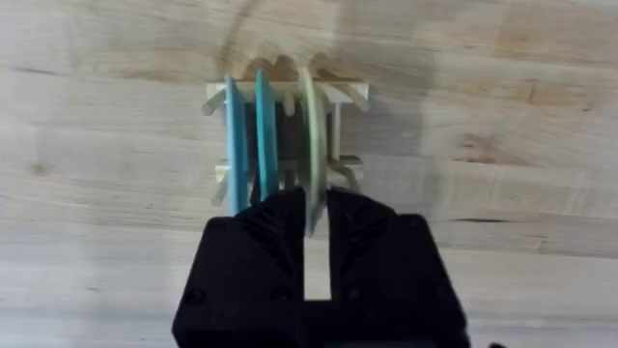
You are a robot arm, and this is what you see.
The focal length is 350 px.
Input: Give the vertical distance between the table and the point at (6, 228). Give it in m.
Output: 0.000 m.
